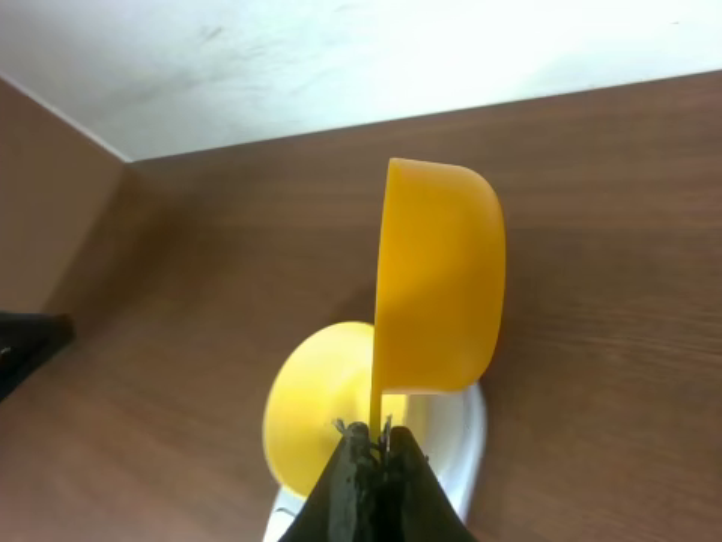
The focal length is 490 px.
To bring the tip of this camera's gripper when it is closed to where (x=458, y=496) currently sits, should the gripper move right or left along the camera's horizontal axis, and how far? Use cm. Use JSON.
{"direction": "right", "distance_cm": 5.9}

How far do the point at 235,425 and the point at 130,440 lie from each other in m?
0.17

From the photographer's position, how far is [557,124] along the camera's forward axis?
442 millimetres

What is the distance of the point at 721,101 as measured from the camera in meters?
0.36

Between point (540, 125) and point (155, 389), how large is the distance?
0.52 meters

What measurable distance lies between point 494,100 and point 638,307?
271 millimetres

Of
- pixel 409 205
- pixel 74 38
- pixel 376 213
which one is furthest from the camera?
pixel 74 38

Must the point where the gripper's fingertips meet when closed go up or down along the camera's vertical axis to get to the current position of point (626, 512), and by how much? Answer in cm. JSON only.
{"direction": "down", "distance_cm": 10.7}

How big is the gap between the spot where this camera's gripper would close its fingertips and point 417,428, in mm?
238

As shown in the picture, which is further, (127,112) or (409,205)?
(127,112)

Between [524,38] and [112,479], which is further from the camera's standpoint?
[112,479]

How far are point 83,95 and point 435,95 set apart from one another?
627 millimetres

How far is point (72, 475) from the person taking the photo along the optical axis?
61.0 centimetres

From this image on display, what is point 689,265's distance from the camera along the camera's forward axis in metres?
0.32

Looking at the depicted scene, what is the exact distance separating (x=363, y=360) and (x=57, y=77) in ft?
2.46

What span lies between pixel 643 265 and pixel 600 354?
0.07 meters

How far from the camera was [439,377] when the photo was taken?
10.2 cm

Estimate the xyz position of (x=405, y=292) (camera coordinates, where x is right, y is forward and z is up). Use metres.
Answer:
(0.009, 0.098, -0.004)

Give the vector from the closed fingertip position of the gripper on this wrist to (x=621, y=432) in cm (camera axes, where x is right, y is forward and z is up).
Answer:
(15.9, 20.3, -6.7)

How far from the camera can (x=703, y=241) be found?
12.68 inches

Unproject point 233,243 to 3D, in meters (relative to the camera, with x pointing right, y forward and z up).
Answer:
(-0.167, 0.654, 0.037)

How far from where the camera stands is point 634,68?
1.323 feet

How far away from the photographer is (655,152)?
1.224ft

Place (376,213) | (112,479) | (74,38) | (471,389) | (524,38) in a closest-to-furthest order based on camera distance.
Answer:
(471,389) < (524,38) < (376,213) < (112,479) < (74,38)

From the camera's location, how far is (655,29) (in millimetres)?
367

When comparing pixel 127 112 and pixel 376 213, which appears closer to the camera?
pixel 376 213

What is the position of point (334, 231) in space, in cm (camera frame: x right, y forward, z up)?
(-2.9, 54.9, 4.5)
